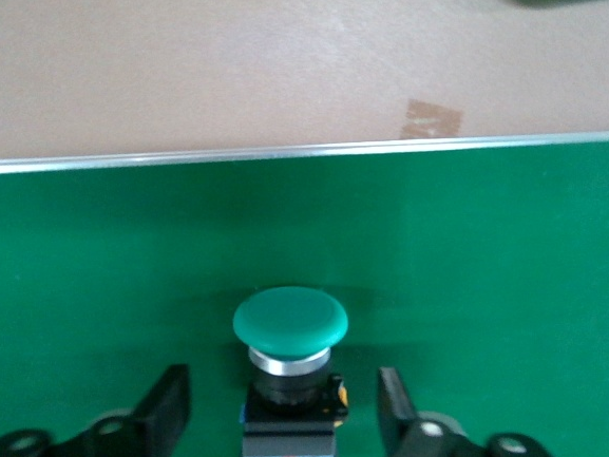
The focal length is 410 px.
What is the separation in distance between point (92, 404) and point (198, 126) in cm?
13.2

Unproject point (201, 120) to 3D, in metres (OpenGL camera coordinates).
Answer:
(-0.051, 0.053, -0.202)

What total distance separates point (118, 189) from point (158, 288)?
3.9cm

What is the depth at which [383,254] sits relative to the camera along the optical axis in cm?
15.2

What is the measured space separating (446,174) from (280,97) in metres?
0.095

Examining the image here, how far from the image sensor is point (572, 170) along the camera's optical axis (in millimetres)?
145

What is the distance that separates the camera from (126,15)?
18.7 centimetres

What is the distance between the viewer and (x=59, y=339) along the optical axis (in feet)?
0.511

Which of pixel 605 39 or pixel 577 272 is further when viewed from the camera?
pixel 605 39

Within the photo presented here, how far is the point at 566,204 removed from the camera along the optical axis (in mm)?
148

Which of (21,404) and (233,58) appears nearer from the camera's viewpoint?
(21,404)

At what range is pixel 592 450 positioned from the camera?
7.12 inches

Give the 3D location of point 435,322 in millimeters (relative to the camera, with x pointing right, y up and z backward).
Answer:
(52, -37, -160)

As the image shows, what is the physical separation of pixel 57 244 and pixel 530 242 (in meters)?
0.173

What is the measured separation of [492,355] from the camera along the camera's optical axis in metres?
0.165

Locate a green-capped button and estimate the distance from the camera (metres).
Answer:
(290, 345), 0.132 metres

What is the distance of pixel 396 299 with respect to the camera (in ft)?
0.514
